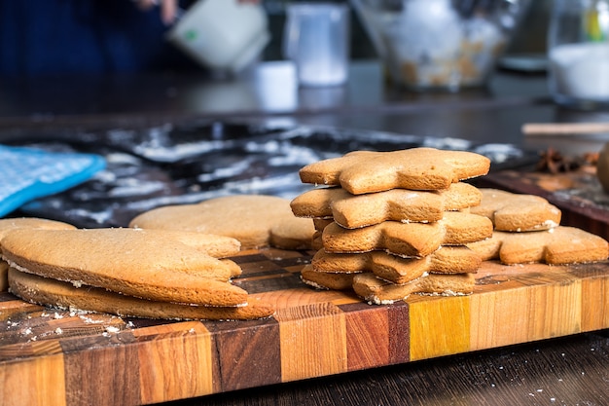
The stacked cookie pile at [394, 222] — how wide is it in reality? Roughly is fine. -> 3 inches
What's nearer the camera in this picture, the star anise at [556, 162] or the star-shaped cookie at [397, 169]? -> the star-shaped cookie
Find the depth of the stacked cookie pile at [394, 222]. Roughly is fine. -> 21 inches
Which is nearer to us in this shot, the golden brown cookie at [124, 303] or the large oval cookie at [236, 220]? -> the golden brown cookie
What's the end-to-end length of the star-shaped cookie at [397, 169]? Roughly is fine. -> 3 inches
